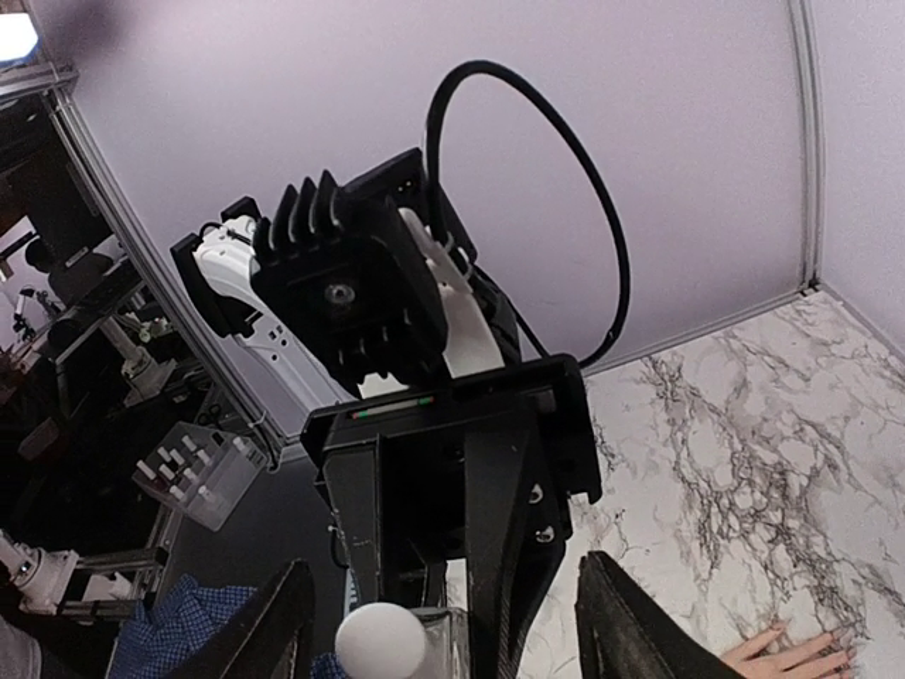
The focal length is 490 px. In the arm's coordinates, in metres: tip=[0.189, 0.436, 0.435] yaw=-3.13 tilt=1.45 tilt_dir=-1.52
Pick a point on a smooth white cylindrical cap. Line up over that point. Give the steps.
Smooth white cylindrical cap: pixel (382, 640)
Where the gripper would land: (469, 614)
Offset right in the image: about -0.007 m
Offset up in the image: about -0.018 m
Image right, in the arm's axes = (cos(yaw), sin(yaw)) = (cos(-3.13), sin(-3.13)) = (-1.000, -0.012)
Image up, in the arm's axes = (-sin(yaw), cos(yaw)) = (0.012, -1.000)
Move = offset right * image right + offset up * image up = -0.007 * (-1.000, -0.012) + (-0.018) * (0.012, -1.000) = (0.007, 0.018) m
Target = tip + move = (0.189, 0.436) + (0.007, 0.018) = (0.196, 0.454) m
Length of the move = sqrt(0.007^2 + 0.018^2) = 0.019 m
Already lined up (within 0.02 m)? 0.019 < 0.02, so yes
